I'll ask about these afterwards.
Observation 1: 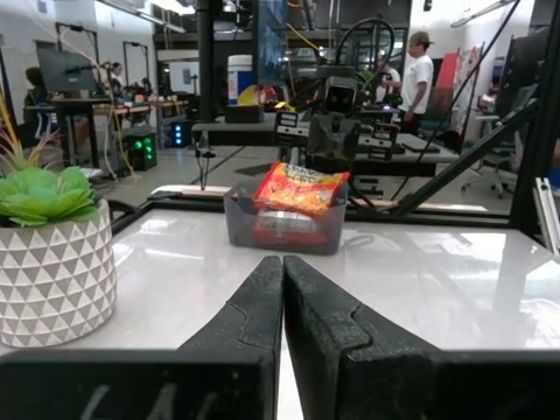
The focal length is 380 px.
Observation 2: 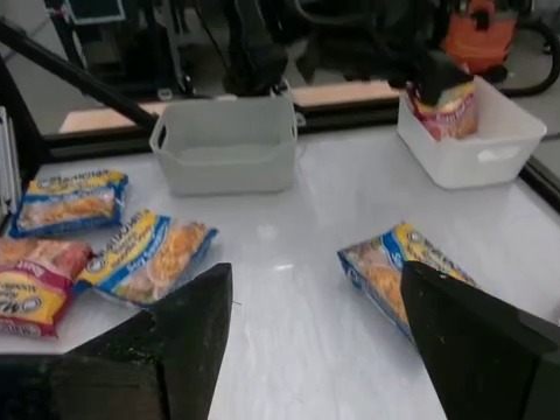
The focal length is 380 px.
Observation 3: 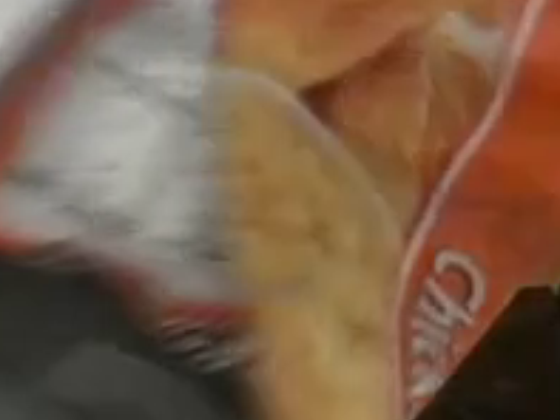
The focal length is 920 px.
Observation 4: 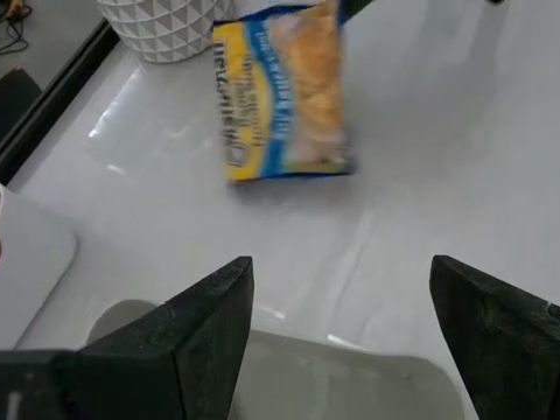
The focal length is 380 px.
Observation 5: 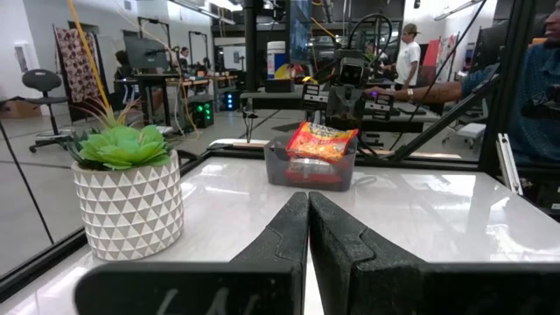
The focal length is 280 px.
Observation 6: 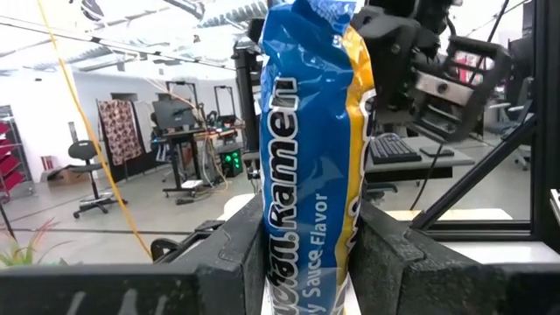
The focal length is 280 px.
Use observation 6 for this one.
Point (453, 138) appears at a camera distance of 17cm.
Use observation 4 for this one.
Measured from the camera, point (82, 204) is 35cm away.
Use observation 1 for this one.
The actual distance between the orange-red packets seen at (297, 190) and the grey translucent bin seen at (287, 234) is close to 8cm.
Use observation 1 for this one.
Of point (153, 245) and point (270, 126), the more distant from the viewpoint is point (270, 126).
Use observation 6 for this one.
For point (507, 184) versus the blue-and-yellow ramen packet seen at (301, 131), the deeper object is point (507, 184).
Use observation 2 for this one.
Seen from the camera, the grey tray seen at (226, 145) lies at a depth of 61cm.
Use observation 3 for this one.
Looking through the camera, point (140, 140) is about 20cm away.
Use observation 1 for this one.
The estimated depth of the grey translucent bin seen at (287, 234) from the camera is 60cm.
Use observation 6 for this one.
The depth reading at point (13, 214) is 429cm.
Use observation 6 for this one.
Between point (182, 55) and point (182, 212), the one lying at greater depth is point (182, 55).
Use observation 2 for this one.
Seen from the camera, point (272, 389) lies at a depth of 33cm.
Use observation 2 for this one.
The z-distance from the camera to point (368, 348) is 35cm.
